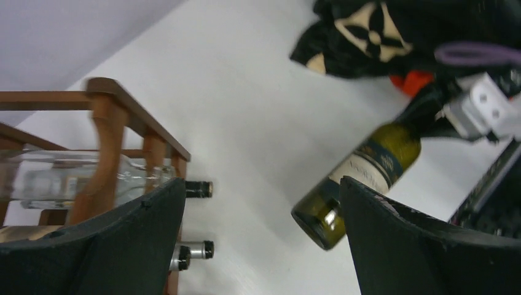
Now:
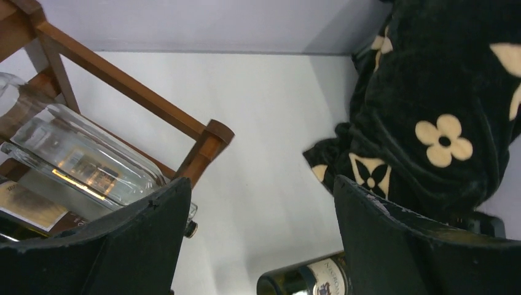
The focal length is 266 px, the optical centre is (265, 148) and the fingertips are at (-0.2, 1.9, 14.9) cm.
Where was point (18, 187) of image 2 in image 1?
[9, 228]
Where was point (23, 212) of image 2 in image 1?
[20, 237]
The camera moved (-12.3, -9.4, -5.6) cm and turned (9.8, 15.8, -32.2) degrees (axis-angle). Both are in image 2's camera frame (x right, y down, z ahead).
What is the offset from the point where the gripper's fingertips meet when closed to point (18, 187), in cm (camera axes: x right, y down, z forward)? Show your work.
Same point in image 1: (9, 228)
Lens distortion: small
With the camera's turn undone = (9, 228) rotated by (-9.8, -15.8, 32.2) degrees = (-220, 73)
Shift in x = -220 - 18 = -238 px
Pixels from centre = -220 - 265 = -485 px
Depth = (focal length · move right - pixels from centre · move ahead) / shift = (266 · (-12.3) - (-485) · (-5.6)) / (-238) = (-3271.8 - 2716) / (-238) = -5987.8 / (-238) = 25.2 cm
Right of the camera ≈ -23.7 cm
Down from the camera ≈ 3.8 cm
From the fingertips = (right, down, depth) - fingertips = (-23.7, 3.8, 25.2) - (-0.2, 1.9, 14.9) = (-23.5, 1.9, 10.3) cm
Between the fingers? no
